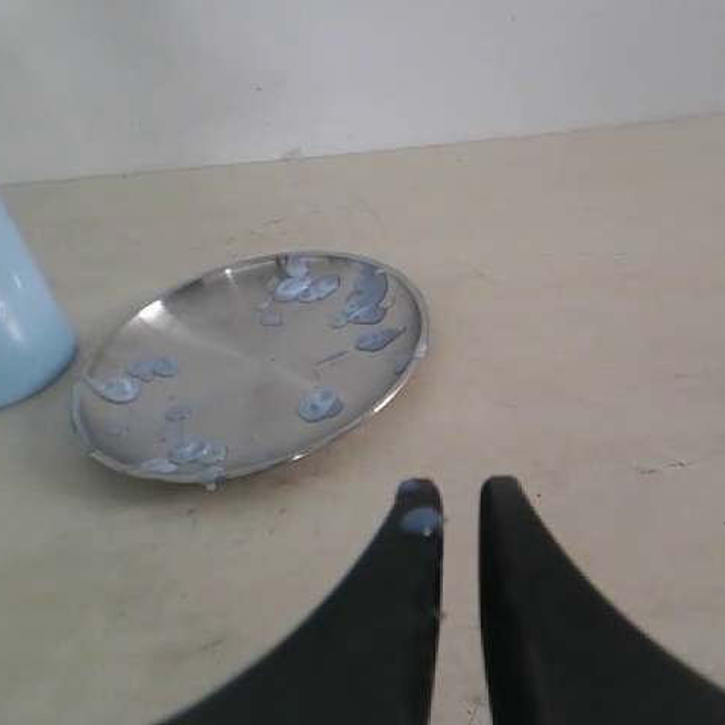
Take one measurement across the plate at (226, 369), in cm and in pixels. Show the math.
Actual size: about 18.6 cm
Edges: (72, 423), (426, 309)
Size in the image = sqrt((426 - 72)^2 + (423 - 309)^2) = 372 px
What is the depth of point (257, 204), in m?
0.610
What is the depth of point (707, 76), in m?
0.611
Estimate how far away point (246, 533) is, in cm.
32.3
